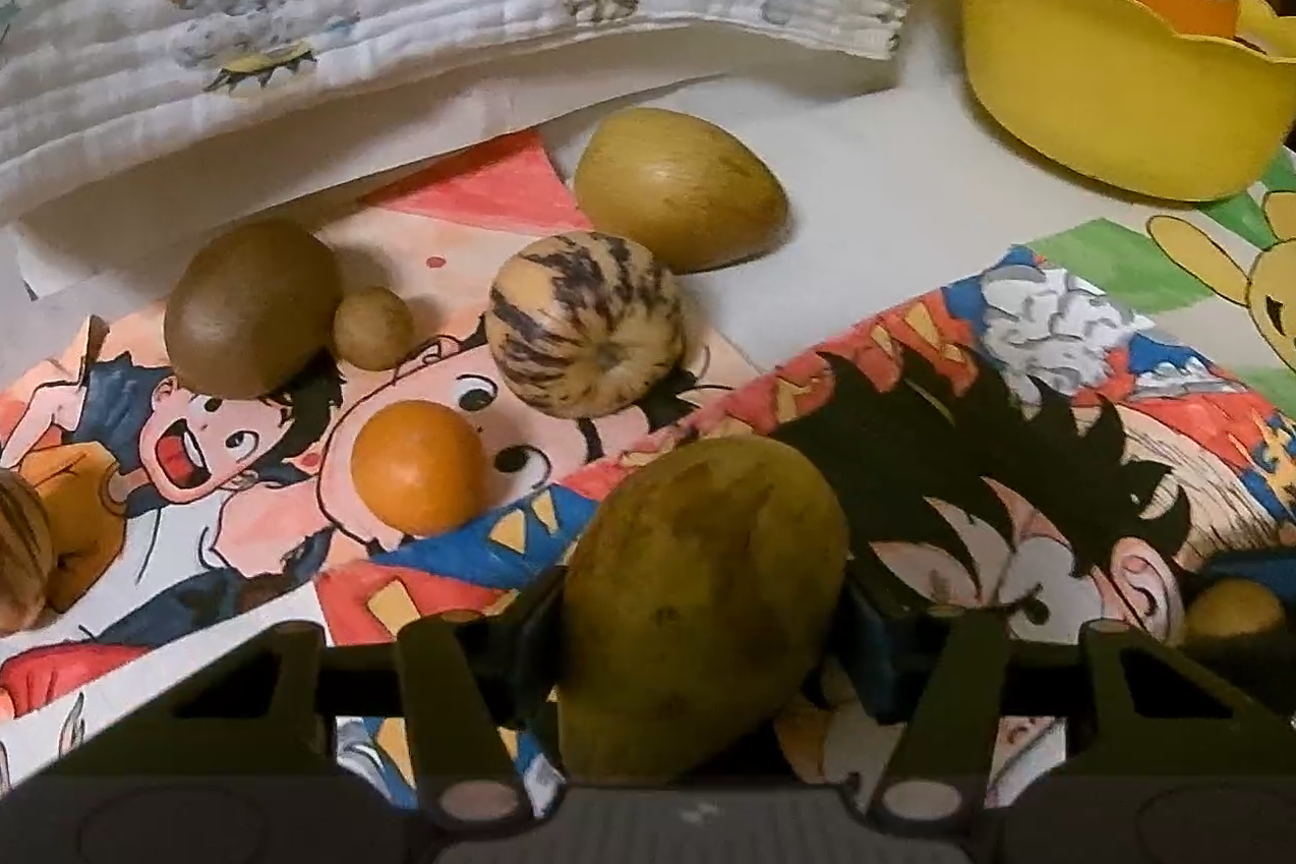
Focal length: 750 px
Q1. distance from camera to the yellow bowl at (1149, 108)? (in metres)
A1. I'd estimate 0.253 m.

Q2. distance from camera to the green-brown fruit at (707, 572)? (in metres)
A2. I'd estimate 0.119 m.

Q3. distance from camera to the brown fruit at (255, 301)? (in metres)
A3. I'd estimate 0.203 m.

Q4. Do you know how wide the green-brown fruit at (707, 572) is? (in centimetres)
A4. It measures about 4.7 cm.

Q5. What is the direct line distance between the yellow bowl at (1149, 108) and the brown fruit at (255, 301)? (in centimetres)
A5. Roughly 33.7 cm in a straight line.

